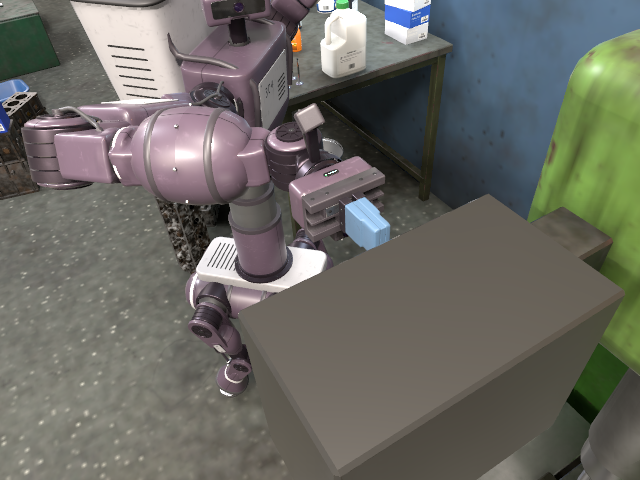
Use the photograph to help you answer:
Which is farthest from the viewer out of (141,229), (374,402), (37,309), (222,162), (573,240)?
(141,229)

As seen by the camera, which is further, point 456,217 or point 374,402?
point 456,217

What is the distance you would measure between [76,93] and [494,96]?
3.332 m

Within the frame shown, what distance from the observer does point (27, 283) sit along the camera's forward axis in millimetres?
2522

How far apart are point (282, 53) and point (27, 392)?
69.43 inches

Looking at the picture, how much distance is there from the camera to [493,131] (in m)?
2.246

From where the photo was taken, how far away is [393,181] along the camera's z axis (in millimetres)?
2956

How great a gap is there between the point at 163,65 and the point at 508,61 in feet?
4.846

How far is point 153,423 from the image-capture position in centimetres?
193.8

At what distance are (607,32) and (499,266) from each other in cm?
163.0

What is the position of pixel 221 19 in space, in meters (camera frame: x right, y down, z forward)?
(-0.206, -0.460, 1.048)

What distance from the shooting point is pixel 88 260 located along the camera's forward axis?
8.587ft

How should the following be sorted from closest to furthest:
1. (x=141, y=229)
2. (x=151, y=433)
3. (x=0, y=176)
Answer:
(x=151, y=433), (x=141, y=229), (x=0, y=176)

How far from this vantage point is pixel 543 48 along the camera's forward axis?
185.7 cm

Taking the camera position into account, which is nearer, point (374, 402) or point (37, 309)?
point (374, 402)

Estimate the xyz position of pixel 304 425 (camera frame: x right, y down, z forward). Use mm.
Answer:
(-9, 112, 304)

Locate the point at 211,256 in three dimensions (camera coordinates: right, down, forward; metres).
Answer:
(-0.374, 0.057, 1.732)

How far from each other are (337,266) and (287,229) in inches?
91.29

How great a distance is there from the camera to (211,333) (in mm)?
1618

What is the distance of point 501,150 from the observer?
2.249 metres

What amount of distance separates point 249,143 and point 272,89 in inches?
25.61

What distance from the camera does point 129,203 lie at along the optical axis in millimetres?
2947

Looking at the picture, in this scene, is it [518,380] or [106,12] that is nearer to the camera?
[518,380]
